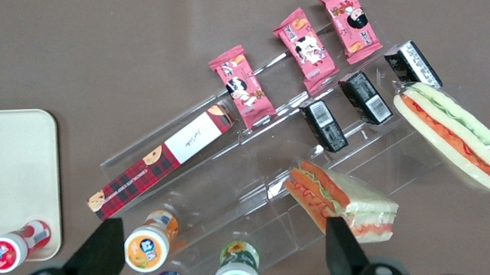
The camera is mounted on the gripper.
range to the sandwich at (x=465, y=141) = 37.6 cm
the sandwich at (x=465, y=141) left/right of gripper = right
